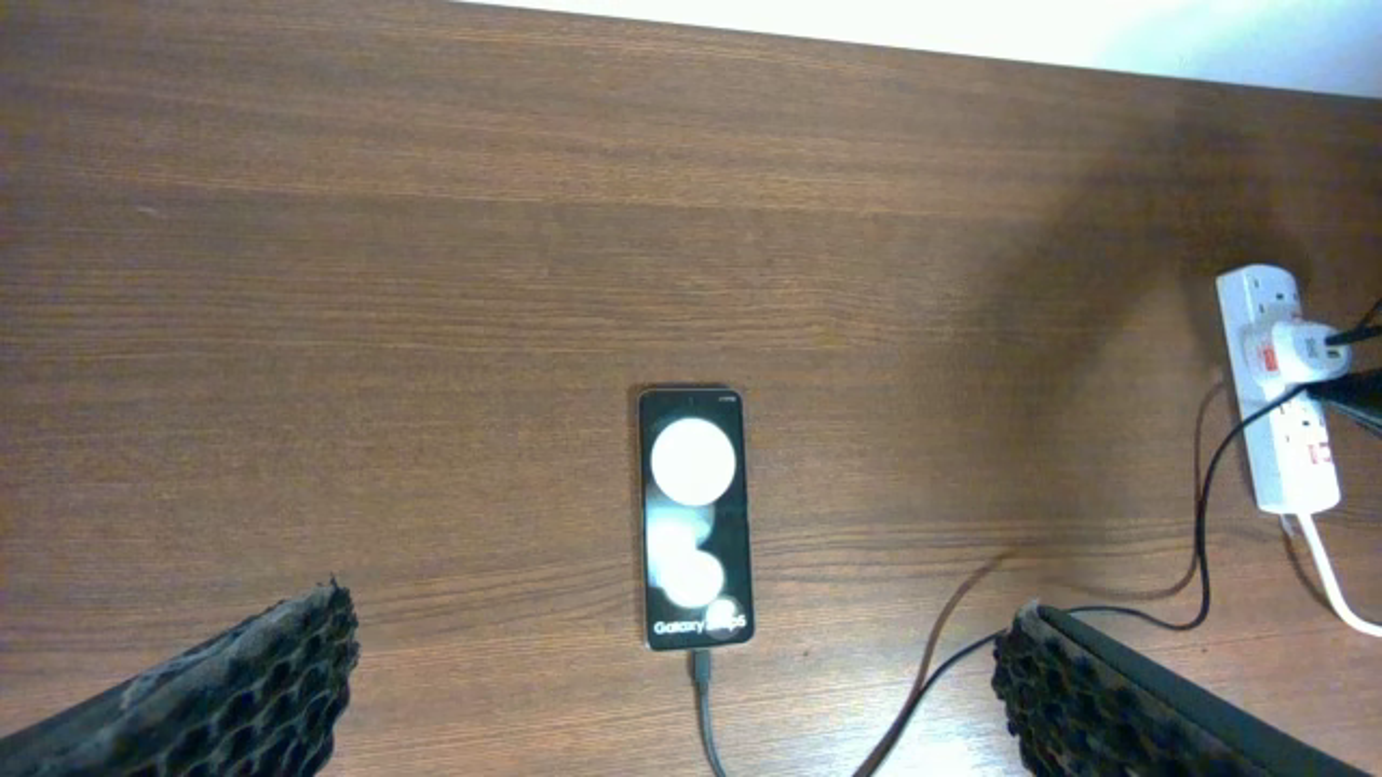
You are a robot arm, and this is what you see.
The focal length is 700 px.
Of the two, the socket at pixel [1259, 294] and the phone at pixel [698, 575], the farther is the socket.
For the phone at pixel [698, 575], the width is 69 mm.
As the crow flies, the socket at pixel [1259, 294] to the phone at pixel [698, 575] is 536 mm.
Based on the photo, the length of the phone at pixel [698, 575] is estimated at 166 mm.
